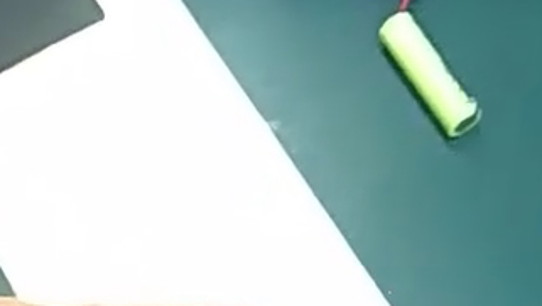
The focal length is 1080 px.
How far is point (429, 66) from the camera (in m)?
0.393
